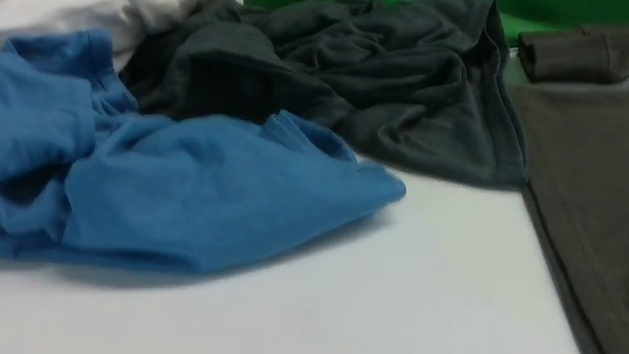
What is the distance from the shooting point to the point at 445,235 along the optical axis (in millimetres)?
421

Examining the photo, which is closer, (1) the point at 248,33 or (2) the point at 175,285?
(2) the point at 175,285

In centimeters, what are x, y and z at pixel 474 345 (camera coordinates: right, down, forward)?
(7.4, 7.8, 34.3)

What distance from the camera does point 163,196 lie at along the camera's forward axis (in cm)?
41.2

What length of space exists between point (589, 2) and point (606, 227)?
0.293 meters

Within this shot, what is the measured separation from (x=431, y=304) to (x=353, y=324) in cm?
4.1

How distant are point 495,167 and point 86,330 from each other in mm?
253

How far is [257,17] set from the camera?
1.932 feet

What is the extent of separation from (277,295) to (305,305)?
0.017m

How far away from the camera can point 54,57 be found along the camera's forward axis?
41.7cm

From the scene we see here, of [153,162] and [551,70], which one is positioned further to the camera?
[551,70]

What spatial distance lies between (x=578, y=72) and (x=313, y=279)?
30.5cm

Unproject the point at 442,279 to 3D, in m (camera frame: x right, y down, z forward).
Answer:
(0.066, 0.053, 0.387)

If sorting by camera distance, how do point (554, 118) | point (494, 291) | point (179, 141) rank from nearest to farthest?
point (494, 291)
point (179, 141)
point (554, 118)

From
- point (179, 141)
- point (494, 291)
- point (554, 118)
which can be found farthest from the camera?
point (554, 118)

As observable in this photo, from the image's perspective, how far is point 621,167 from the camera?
464 mm

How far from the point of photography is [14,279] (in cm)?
42.3

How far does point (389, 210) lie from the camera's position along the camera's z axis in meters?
0.447

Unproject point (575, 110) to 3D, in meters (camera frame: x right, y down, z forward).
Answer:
(0.189, -0.049, 0.536)

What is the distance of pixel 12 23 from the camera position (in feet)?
1.340

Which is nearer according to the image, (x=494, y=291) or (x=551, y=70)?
(x=494, y=291)

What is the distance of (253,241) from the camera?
15.97 inches

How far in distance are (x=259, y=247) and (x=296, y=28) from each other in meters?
0.228
